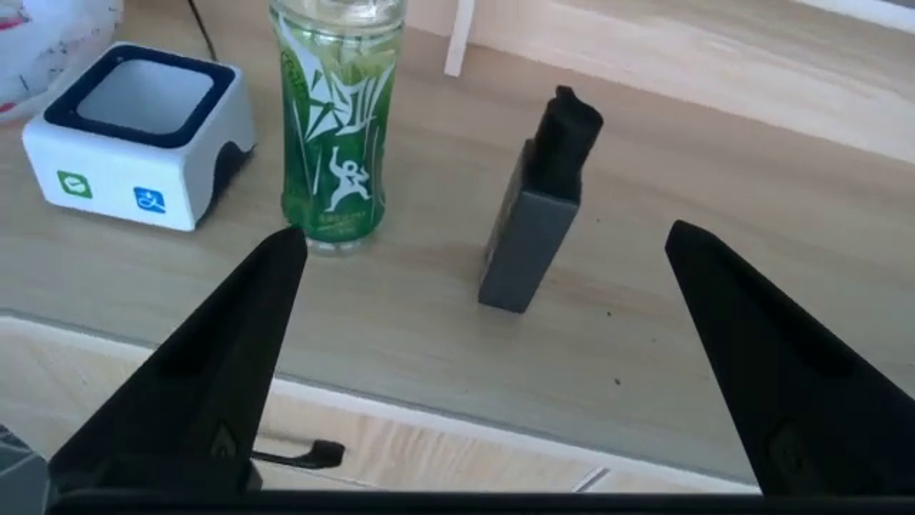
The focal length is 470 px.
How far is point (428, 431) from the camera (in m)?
0.29
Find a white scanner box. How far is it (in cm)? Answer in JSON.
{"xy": [135, 135], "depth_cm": 28.3}
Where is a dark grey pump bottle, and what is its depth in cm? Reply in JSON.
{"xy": [536, 222], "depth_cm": 26.3}
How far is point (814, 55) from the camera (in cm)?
55.4
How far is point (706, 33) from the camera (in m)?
0.55
